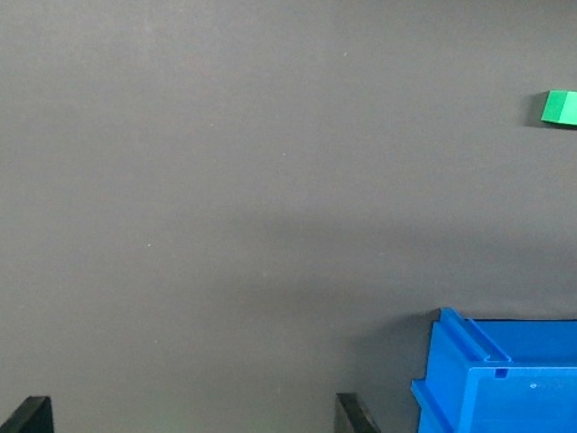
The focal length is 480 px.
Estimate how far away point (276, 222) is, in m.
0.627
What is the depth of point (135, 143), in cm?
60.1
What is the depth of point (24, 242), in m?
0.645
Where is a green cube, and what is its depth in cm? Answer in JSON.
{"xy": [571, 108], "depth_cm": 54.7}
